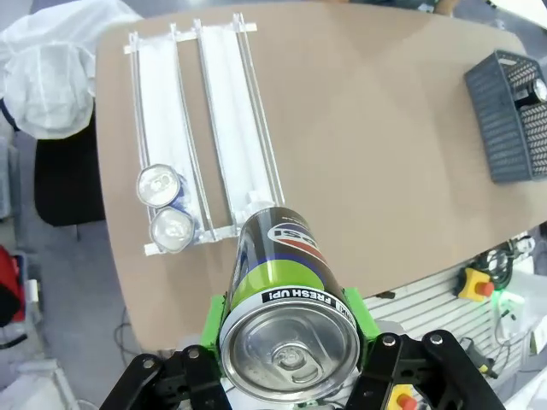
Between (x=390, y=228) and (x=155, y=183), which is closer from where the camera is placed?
(x=155, y=183)

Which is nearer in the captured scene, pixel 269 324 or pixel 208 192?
pixel 269 324

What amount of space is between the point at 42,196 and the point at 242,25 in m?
0.883

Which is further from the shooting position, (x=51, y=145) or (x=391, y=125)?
(x=51, y=145)

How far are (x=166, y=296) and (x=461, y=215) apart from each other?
0.594 m

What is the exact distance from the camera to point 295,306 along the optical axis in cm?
10.5

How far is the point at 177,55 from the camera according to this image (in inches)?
18.67

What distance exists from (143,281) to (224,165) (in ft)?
0.749

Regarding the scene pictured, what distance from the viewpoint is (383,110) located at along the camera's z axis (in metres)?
0.548

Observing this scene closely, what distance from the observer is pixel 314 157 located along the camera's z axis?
0.518 m

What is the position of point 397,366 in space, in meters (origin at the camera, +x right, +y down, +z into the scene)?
(0.039, 0.049, 0.090)

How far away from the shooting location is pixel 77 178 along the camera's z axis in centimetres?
88.5

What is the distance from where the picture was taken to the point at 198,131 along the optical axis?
1.576 feet

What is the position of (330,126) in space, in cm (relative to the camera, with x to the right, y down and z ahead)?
(8.9, -16.7, 52.5)

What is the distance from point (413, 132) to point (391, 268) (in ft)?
0.887

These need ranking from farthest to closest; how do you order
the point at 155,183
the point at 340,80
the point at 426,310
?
1. the point at 426,310
2. the point at 340,80
3. the point at 155,183

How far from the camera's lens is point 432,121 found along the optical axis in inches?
22.46

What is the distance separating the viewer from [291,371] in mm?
111

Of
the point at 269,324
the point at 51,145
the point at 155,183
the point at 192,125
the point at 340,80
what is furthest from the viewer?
the point at 51,145

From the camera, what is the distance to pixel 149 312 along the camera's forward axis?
17.93 inches

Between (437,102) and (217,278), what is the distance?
0.570 metres

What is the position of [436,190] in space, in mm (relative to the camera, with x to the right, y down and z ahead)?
(314, -60, 565)

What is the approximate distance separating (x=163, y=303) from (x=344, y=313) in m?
0.423
